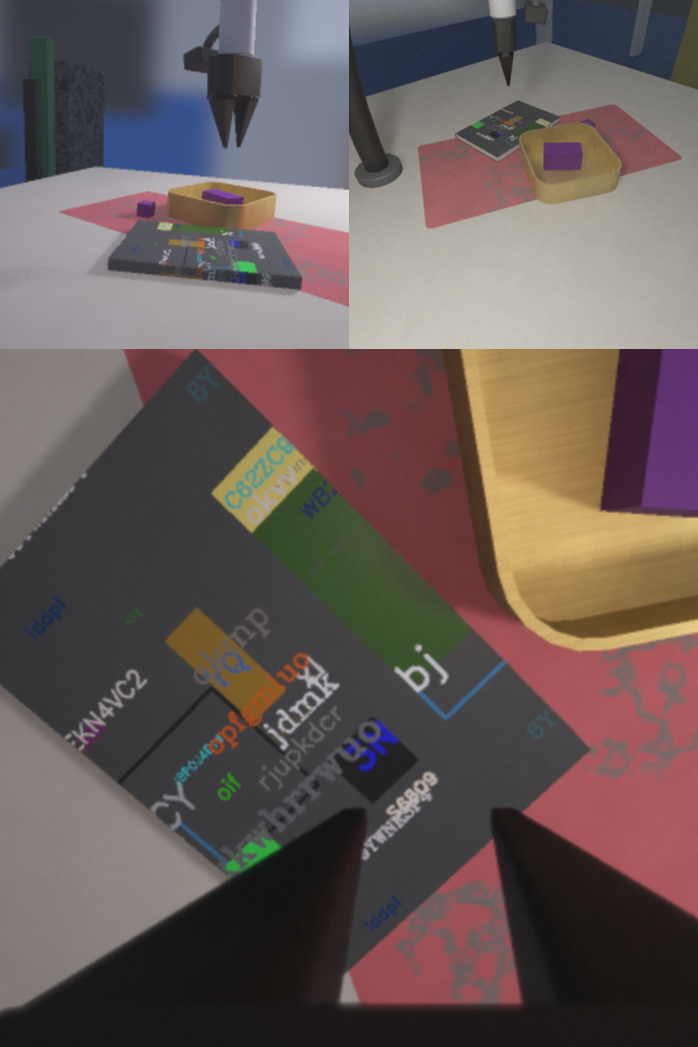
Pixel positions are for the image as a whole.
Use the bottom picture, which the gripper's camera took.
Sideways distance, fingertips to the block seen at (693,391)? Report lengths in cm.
8.6 to the right
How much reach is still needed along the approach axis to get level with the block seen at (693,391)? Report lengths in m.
0.101
